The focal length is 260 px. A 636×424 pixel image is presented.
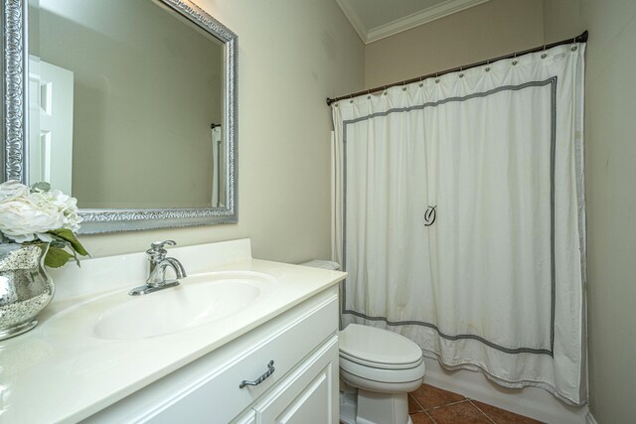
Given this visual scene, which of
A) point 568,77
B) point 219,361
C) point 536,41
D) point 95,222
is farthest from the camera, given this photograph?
point 536,41

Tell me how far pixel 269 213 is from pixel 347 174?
725 millimetres

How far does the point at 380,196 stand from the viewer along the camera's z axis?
5.69 ft

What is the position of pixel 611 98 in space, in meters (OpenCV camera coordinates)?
(1.14, -0.44, 1.02)

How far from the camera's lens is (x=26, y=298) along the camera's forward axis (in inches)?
20.5

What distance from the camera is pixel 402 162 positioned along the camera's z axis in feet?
5.47

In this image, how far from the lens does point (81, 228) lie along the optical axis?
742 mm

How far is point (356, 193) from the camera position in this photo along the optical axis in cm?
184

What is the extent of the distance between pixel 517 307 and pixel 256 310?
4.69 ft

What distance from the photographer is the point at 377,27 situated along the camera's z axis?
2363 millimetres

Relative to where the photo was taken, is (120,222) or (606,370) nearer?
(120,222)

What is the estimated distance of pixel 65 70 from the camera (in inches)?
29.0

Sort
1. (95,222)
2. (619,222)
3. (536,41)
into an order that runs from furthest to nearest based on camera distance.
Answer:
(536,41)
(619,222)
(95,222)

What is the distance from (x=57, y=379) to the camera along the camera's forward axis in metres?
0.38

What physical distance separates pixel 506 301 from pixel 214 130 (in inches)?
66.3

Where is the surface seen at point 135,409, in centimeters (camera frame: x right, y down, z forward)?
(-28, 30, 40)

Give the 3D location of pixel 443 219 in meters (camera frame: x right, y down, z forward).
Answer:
(0.74, 0.05, 1.53)

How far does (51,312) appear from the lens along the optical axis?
0.63 m

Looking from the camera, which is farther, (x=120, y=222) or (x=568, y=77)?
(x=568, y=77)

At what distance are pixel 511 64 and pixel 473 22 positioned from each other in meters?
1.03

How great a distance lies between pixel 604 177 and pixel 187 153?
1701 mm

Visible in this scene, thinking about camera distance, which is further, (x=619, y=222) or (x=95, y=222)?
(x=619, y=222)

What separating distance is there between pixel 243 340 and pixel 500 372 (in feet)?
4.99
